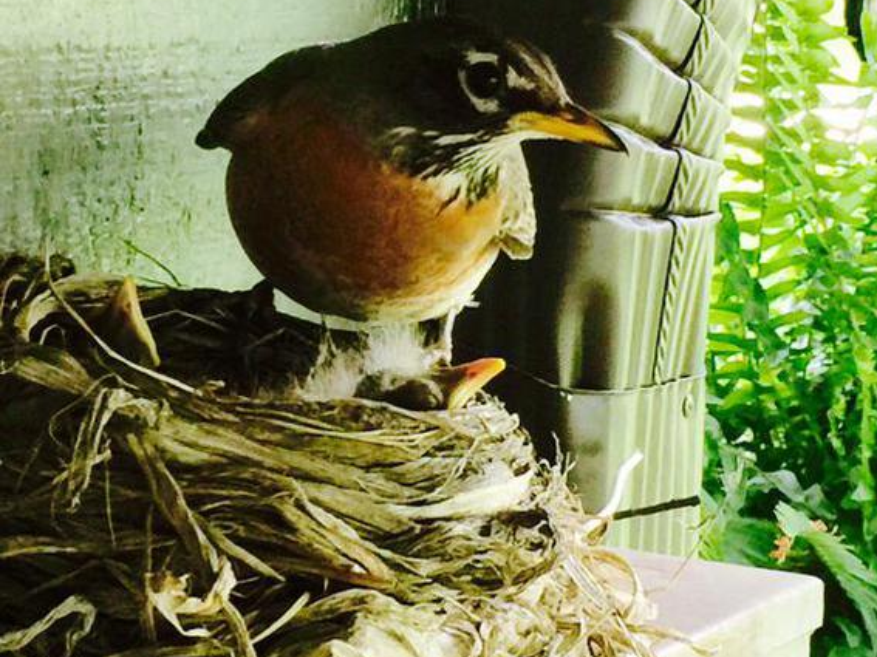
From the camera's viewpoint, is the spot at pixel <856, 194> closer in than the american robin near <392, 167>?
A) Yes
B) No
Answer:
B
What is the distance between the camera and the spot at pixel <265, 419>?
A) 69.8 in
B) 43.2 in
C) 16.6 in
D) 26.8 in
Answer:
D
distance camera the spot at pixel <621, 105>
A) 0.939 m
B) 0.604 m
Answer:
A
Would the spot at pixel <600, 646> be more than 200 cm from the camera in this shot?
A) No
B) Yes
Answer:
A
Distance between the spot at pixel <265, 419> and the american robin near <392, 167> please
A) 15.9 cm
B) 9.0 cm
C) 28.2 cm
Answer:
B
